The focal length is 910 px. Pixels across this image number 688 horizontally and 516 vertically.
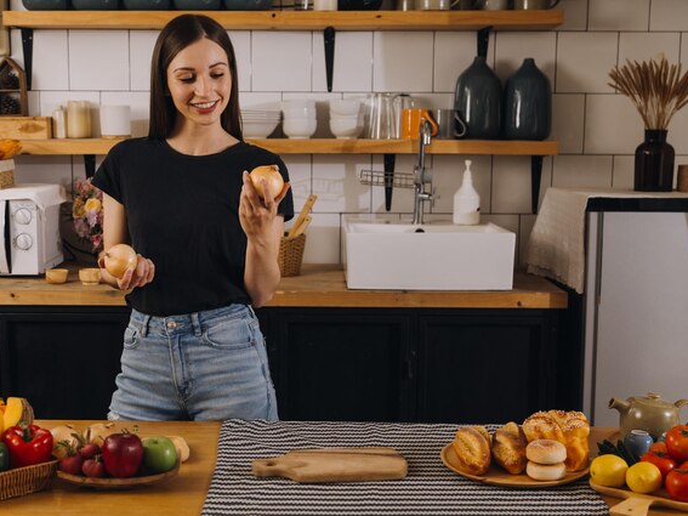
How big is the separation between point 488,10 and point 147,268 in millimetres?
2154

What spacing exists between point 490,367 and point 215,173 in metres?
1.54

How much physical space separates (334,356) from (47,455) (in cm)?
175

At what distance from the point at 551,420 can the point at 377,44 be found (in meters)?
2.35

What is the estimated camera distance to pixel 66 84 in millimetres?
3637

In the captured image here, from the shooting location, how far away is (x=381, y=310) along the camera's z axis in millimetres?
3119

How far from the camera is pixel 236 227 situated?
1.95 meters

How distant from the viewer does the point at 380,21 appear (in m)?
3.40

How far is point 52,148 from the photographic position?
3.49 metres

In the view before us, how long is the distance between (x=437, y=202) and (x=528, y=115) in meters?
0.51

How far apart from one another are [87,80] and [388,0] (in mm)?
1245

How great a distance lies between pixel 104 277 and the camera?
1.83 m

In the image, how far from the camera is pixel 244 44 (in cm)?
361

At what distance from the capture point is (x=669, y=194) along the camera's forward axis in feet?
10.1

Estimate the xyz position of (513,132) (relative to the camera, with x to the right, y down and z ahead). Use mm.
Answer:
(653, -481, 3493)

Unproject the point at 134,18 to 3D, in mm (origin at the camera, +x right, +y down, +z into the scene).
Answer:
(-782, -891, 3371)

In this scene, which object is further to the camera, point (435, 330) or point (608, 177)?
point (608, 177)

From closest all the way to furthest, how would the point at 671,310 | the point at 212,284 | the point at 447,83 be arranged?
the point at 212,284 < the point at 671,310 < the point at 447,83

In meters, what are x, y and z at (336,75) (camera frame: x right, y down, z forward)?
(-0.03, -0.73, 3.62)

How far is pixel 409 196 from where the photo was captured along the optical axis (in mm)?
3696

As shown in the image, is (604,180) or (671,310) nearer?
(671,310)

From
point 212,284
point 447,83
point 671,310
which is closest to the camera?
point 212,284

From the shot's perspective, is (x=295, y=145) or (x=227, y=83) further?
(x=295, y=145)
